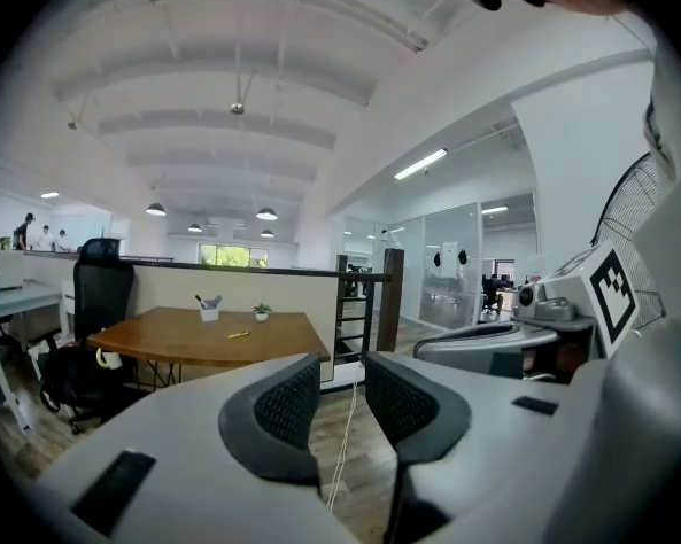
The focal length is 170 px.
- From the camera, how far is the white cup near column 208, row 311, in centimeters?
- 78.7 cm.
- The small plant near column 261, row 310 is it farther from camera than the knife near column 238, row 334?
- Yep.
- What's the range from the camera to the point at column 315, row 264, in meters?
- 4.685 m.
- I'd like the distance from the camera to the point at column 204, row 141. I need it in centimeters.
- 266.8 cm.
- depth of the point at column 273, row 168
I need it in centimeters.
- 396.3 cm.
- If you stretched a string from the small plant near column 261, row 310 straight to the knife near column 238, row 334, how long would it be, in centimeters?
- 22.5 cm.
